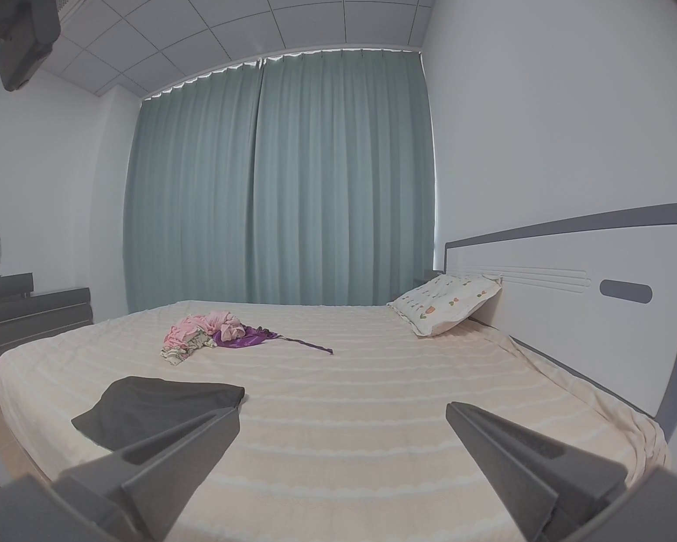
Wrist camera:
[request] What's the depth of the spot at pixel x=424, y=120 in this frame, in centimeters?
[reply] 176.7
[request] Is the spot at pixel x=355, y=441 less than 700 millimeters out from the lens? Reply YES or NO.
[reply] YES.
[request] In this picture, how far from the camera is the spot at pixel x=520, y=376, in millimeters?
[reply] 483
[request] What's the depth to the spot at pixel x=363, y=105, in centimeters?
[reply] 182.0
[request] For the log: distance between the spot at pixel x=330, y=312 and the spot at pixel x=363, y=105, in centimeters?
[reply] 182.7
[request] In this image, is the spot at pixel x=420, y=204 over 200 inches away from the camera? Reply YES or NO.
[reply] NO.
